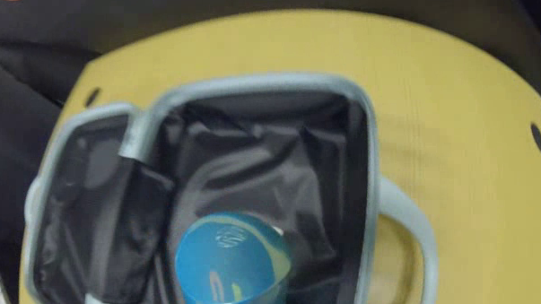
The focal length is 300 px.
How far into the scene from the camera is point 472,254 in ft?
0.84

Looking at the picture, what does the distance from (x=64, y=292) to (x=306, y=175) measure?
1.139 ft

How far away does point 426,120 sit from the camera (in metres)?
0.34

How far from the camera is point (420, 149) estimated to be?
12.94 inches

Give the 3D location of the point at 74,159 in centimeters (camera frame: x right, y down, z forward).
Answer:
(-27.1, -0.8, 35.1)

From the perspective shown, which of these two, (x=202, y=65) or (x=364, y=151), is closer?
(x=364, y=151)

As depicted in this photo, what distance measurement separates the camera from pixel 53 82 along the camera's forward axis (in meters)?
0.56

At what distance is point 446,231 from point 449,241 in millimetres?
13

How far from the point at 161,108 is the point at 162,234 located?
0.16m

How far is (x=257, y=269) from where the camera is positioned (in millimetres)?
70

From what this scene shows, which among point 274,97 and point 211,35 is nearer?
point 274,97

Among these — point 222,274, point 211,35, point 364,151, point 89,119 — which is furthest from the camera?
point 211,35

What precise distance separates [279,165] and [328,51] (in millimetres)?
263

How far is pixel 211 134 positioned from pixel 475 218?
31.5cm

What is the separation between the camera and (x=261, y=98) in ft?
0.92

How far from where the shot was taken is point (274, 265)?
0.07 meters

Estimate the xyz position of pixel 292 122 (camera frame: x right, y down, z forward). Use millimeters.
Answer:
(21, -34, 289)

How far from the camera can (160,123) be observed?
30.8 cm

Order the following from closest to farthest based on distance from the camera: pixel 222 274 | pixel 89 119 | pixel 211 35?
pixel 222 274 < pixel 89 119 < pixel 211 35

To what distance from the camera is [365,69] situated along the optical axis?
15.90 inches

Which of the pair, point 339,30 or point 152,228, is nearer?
point 152,228

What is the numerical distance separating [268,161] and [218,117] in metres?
0.08

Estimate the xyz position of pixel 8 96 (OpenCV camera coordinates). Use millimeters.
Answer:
(-594, -219, 489)
